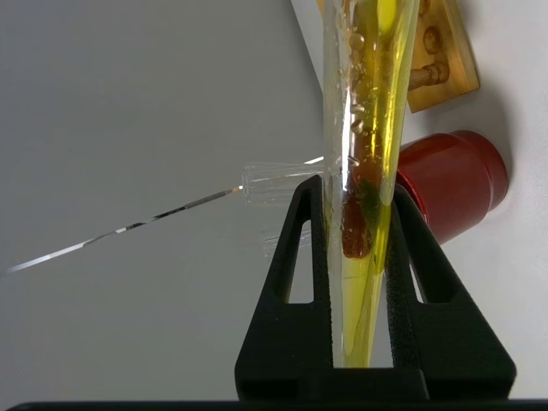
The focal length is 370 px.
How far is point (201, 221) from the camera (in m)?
0.394
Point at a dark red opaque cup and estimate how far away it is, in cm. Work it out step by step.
Position in the image: (451, 169)
Endpoints: (426, 137), (482, 218)
Size in pixels = sqrt((482 - 426)**2 + (218 - 137)**2) = 98 px
Physical size ~ 7.1 cm
Depth = focal length * physical size / size in pixels = 370 * 7.1 / 98 = 26.8 cm
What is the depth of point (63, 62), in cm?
34.0
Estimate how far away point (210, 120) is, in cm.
40.0
